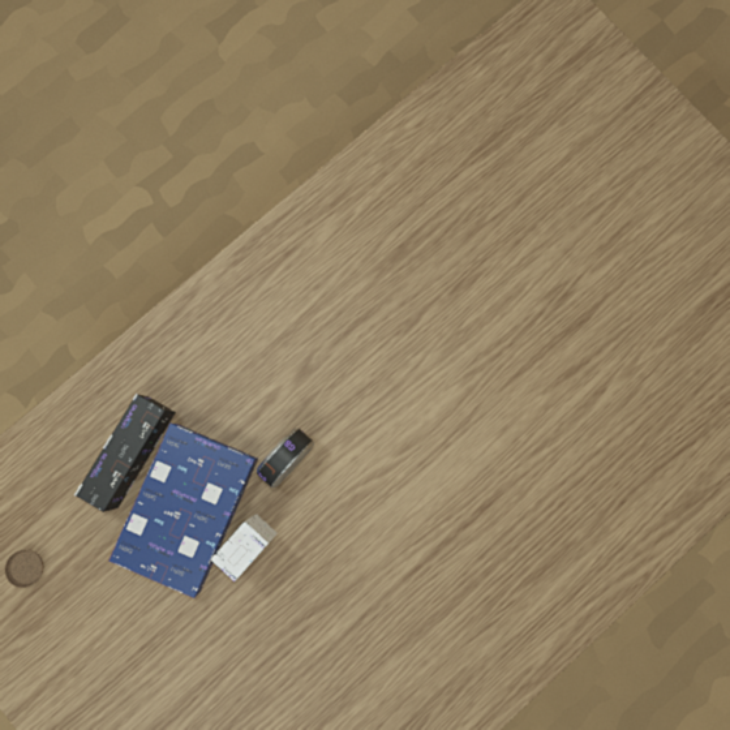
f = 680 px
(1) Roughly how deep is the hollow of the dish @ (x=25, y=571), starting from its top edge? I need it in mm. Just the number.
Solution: 8
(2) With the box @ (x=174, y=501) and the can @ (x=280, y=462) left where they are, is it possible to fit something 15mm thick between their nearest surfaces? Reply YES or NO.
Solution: NO.
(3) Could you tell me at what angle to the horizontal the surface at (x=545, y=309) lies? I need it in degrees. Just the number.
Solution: 0
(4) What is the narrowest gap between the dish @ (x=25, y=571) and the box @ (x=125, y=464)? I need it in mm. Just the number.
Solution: 108
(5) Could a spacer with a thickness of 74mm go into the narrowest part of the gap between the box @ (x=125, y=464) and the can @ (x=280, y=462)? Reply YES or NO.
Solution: YES.
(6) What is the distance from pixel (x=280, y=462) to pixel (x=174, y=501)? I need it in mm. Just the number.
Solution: 166
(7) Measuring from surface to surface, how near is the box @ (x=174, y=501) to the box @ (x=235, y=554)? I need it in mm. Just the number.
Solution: 8
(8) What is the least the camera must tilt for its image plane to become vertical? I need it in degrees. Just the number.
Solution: 83
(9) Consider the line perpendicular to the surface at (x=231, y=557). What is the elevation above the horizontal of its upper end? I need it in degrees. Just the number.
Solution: 90
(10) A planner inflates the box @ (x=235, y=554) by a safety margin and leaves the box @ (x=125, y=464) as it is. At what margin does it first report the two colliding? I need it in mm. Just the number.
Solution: 161
